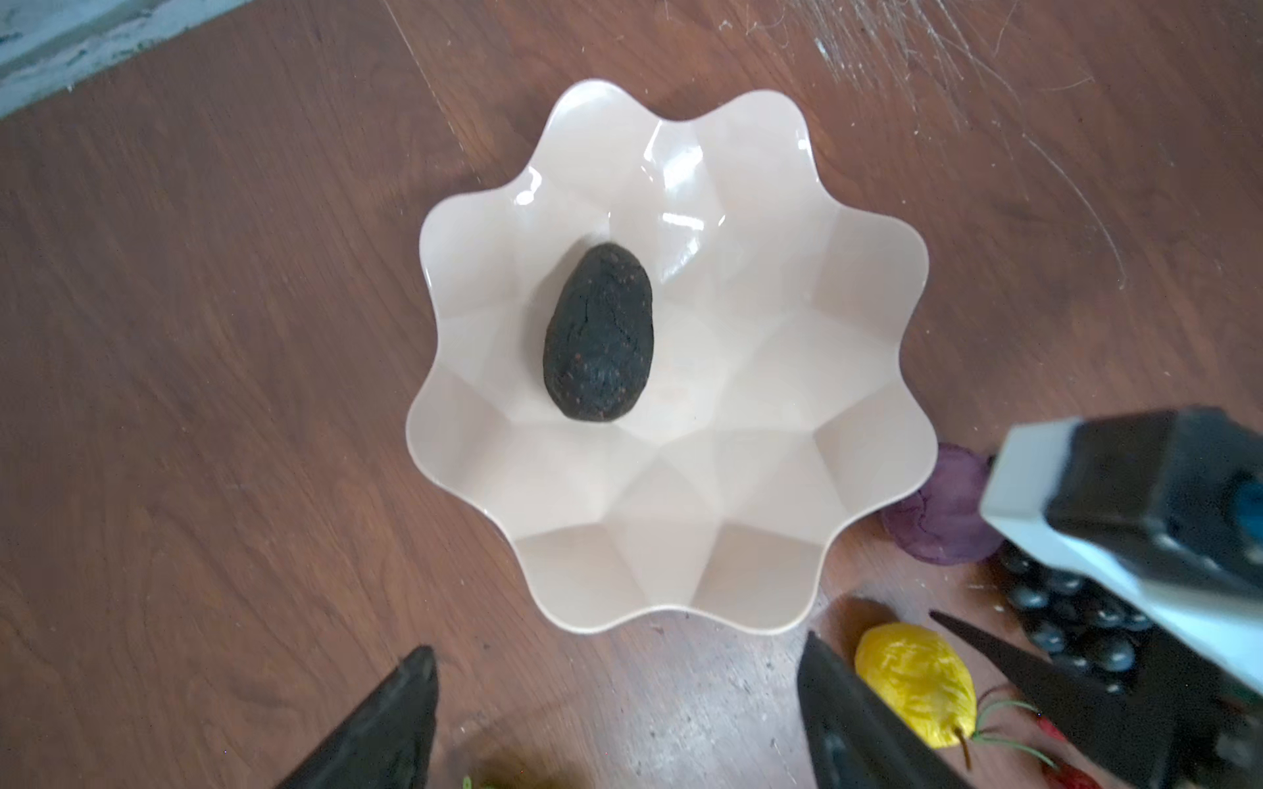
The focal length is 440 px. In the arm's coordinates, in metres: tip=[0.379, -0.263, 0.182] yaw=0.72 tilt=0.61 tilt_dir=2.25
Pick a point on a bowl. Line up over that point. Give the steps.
Bowl: pixel (787, 382)
Going straight down, the gripper lands at: (610, 557)
Error right in the image: about 0.094 m
Error up in the image: about 0.083 m
Image right, in the arm's axes = (cos(yaw), sin(yaw)) = (cos(0.72), sin(0.72)) = (0.752, 0.659)
Image up, in the arm's axes = (-sin(yaw), cos(yaw)) = (-0.659, 0.752)
Move = error right * image right + error up * image up = 0.094 * (0.752, 0.659) + 0.083 * (-0.659, 0.752) = (0.016, 0.124) m
Goal = tip + move = (0.379, -0.263) + (0.016, 0.124) = (0.395, -0.139) m
Length of the move = sqrt(0.016^2 + 0.124^2) = 0.125 m
Lined up already (within 0.02 m)? 0.125 >= 0.02, so no
